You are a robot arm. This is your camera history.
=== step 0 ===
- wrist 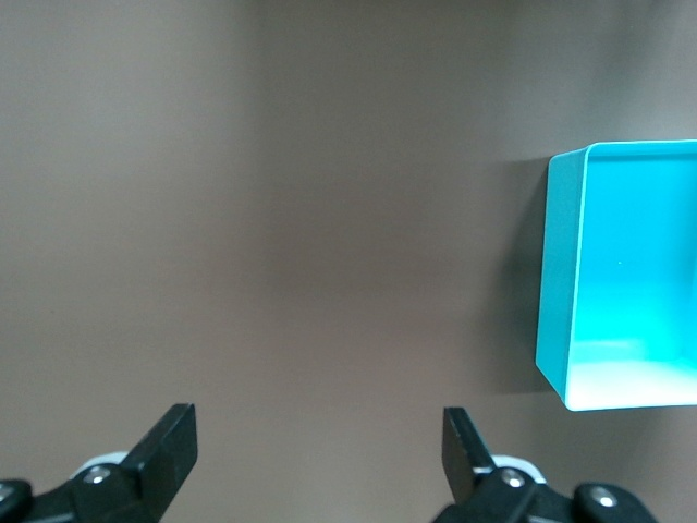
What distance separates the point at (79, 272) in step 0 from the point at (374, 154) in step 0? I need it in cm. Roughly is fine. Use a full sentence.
The direct distance between the point at (79, 272) in step 0 and the point at (374, 154) in step 0 works out to 42cm.
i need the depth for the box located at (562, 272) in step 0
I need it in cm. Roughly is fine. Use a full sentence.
The image puts the box located at (562, 272) in step 0 at a depth of 52cm.
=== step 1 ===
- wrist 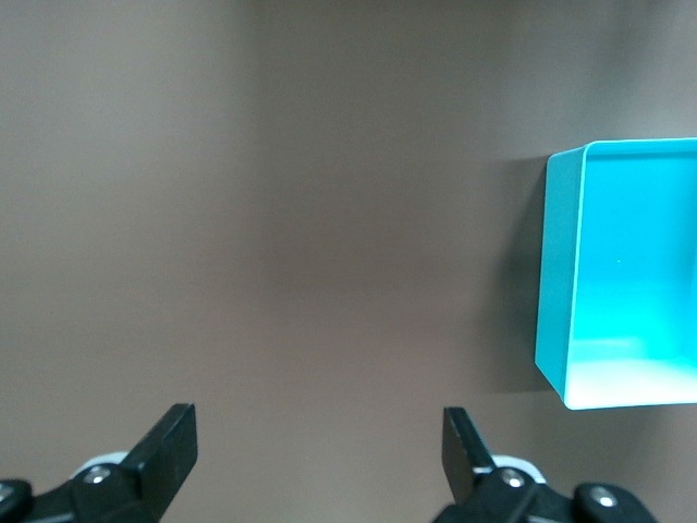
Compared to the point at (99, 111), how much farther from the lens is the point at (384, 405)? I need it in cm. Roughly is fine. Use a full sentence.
The distance from the camera to the point at (384, 405) exceeds that to the point at (99, 111) by 10cm.
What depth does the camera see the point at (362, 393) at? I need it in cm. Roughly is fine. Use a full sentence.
The distance from the camera to the point at (362, 393) is 62cm.
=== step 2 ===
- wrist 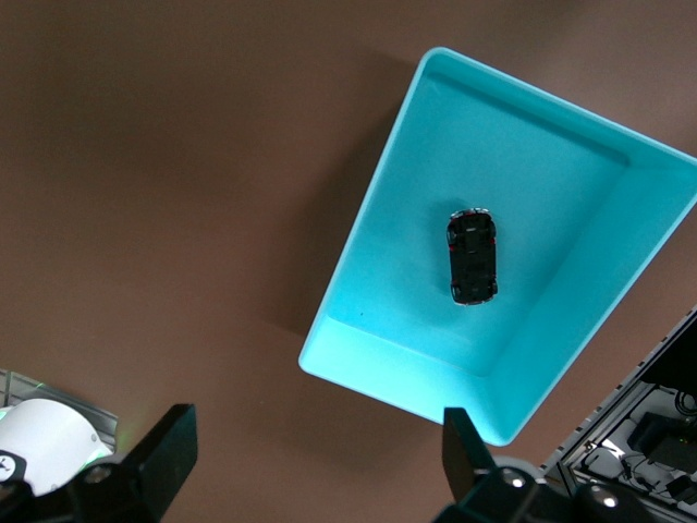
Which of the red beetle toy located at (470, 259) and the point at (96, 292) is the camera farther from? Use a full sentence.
Depth comparison of the red beetle toy located at (470, 259) and the point at (96, 292): the farther is the point at (96, 292).
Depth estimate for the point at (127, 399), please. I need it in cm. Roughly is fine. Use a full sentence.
The depth of the point at (127, 399) is 61cm.
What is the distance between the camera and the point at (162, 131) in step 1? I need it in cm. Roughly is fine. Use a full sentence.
From the lens, the point at (162, 131) in step 1 is about 53cm away.
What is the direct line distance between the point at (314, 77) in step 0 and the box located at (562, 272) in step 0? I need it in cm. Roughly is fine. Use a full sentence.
Measured in 3D, the distance from the point at (314, 77) in step 0 to the box located at (562, 272) in step 0 is 39cm.
